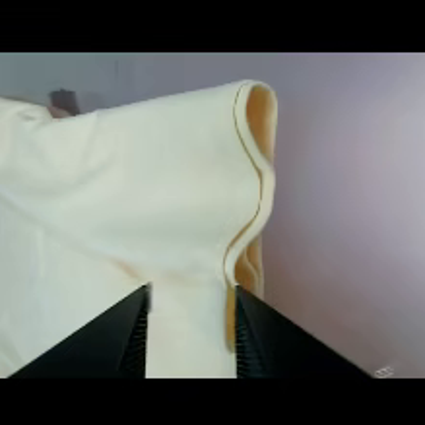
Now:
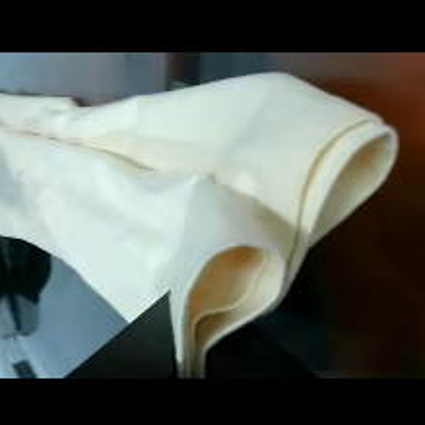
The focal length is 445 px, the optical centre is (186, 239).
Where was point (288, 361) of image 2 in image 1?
on the gripper
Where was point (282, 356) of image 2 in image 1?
on the gripper
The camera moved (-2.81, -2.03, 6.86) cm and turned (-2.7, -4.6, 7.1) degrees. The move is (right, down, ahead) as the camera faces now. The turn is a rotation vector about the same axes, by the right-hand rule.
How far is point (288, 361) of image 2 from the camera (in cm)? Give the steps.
In image 1: it moves with the camera, so can't triangulate
Depth ≈ 14.6 cm
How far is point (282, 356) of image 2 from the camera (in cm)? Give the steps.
In image 1: it moves with the camera, so can't triangulate
Depth ≈ 15.0 cm
